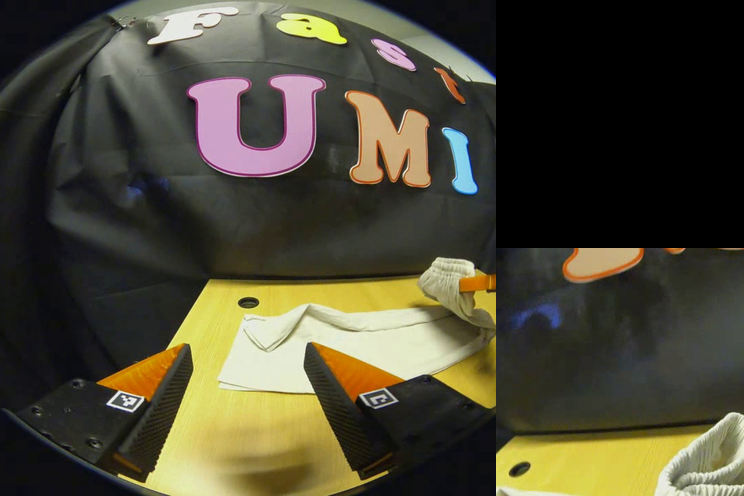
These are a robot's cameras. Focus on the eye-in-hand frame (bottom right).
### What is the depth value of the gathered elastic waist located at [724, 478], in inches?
roughly 5.4 in

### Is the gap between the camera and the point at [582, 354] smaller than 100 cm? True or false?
true

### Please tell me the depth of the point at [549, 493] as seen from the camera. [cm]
roughly 38.8 cm

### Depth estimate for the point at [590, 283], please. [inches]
roughly 15.7 in

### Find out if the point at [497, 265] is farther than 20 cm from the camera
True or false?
true

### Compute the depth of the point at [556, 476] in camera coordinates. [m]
roughly 0.462 m

